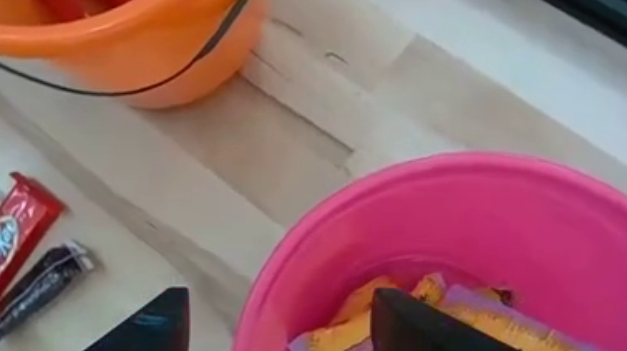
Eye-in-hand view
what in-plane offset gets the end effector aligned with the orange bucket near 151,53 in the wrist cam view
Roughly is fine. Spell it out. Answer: left by five centimetres, then up by four centimetres
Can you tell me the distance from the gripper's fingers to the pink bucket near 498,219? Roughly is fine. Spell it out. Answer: twelve centimetres
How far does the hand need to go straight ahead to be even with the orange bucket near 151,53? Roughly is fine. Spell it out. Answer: twelve centimetres
